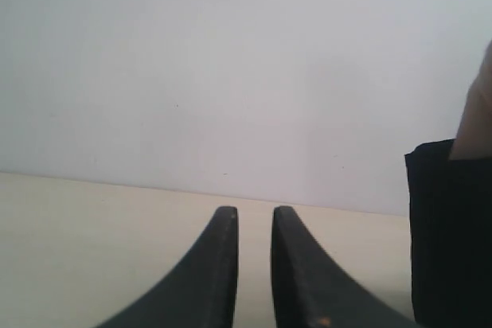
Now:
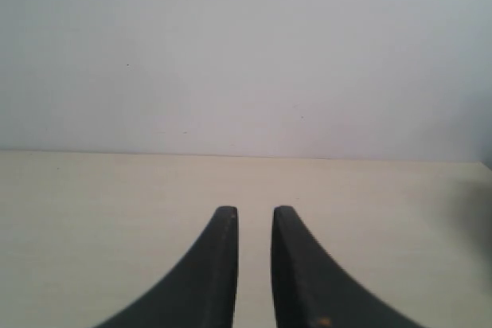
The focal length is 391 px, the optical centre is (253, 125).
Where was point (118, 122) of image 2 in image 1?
[164, 158]
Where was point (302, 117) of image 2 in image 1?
[344, 167]
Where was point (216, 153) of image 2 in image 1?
[254, 196]
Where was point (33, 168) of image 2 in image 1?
[81, 197]
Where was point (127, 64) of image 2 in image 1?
[178, 105]
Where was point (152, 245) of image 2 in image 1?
hidden
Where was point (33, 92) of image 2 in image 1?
[90, 125]
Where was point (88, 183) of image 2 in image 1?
[131, 217]
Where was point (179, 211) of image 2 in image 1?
hidden
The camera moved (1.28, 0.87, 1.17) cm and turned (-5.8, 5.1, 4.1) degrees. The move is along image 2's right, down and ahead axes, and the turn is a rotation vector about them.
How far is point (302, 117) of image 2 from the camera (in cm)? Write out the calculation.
In image 1: (344, 167)
Lens distortion: small
Without the rotation = (344, 167) rotated by (5.8, -5.1, -4.1) degrees = (309, 122)
Disparity in x = 309 − 302 = 7 px, too small to triangulate
Depth ≈ 70.0 cm
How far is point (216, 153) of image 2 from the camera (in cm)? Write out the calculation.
In image 1: (254, 196)
Lens distortion: small
Without the rotation = (254, 196) rotated by (5.8, -5.1, -4.1) degrees = (223, 157)
Disparity in x = 223 − 216 = 7 px, too small to triangulate
Depth ≈ 72.9 cm
